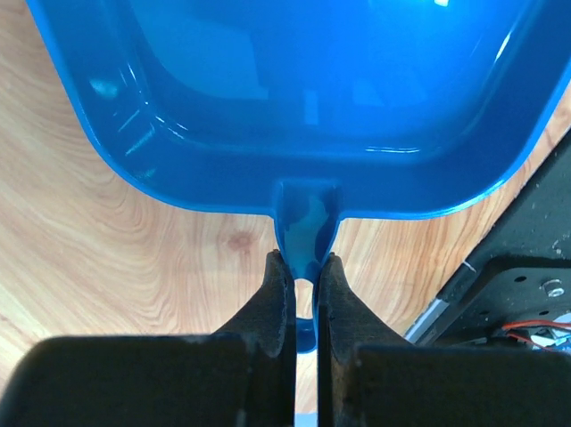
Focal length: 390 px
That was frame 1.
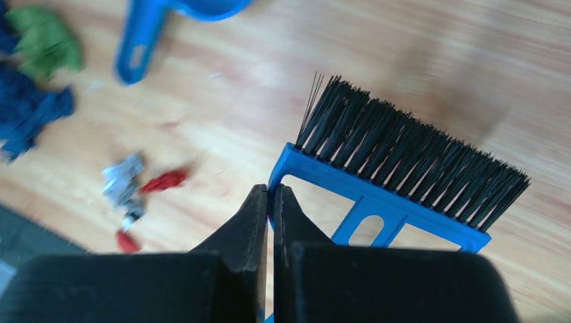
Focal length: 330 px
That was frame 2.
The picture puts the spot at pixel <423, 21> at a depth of 17 centimetres.
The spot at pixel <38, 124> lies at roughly 30 centimetres from the camera.
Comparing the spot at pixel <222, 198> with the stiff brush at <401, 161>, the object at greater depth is the spot at pixel <222, 198>.
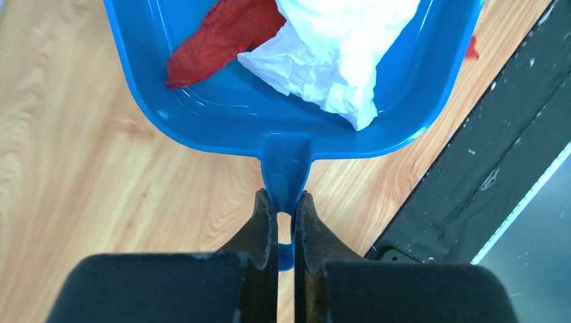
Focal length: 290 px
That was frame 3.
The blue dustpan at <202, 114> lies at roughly 12 centimetres from the camera.
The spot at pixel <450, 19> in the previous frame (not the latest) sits 17 centimetres from the camera.
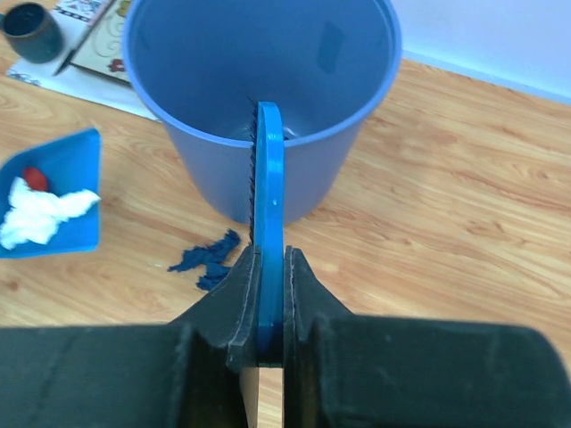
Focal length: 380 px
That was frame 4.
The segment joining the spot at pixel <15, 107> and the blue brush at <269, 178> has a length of 67 centimetres.
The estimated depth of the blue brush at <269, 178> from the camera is 14 centimetres.
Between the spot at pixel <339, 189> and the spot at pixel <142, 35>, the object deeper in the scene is the spot at pixel <339, 189>.
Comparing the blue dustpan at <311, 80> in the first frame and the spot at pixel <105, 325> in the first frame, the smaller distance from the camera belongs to the blue dustpan at <311, 80> in the first frame.
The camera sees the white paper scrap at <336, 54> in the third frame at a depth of 9 centimetres.
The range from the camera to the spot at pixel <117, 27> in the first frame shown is 10 centimetres.
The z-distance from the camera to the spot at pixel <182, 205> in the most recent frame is 56 centimetres.
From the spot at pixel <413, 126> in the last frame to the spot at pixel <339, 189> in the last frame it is 17 centimetres.
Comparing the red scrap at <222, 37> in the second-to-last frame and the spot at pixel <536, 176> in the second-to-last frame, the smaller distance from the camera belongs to the red scrap at <222, 37> in the second-to-last frame.
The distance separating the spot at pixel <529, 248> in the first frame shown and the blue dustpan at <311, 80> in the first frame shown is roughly 15 centimetres.
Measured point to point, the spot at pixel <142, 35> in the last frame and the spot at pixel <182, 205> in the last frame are 27 centimetres apart.
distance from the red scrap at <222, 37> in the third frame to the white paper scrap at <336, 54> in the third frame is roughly 4 centimetres
